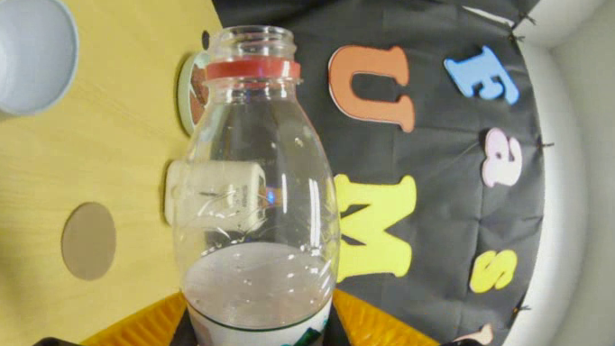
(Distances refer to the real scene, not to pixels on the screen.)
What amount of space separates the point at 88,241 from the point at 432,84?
1.103 meters

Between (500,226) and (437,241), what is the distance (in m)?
0.337

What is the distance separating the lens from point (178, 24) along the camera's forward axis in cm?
52.5

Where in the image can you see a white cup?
[22,55]

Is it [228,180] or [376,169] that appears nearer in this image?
[228,180]

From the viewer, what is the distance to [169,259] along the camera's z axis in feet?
1.602

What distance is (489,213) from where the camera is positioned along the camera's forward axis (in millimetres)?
968

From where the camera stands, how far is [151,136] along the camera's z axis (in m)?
0.443

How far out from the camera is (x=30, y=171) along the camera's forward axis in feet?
0.631

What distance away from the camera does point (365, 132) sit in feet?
2.912

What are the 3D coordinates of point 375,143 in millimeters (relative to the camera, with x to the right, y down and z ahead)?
(211, -102, 891)

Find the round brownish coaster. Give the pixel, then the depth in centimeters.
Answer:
(88, 241), 27.7 centimeters

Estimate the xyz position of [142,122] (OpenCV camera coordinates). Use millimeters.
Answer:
(-261, -94, 416)

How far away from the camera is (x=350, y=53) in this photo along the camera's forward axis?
911mm

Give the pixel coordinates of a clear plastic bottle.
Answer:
(256, 199)

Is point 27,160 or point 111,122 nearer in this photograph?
point 27,160

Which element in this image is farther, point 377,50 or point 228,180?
point 377,50

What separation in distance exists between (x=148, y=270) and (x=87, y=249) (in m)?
0.159

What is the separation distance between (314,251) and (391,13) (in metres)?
1.178

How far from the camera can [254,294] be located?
89mm
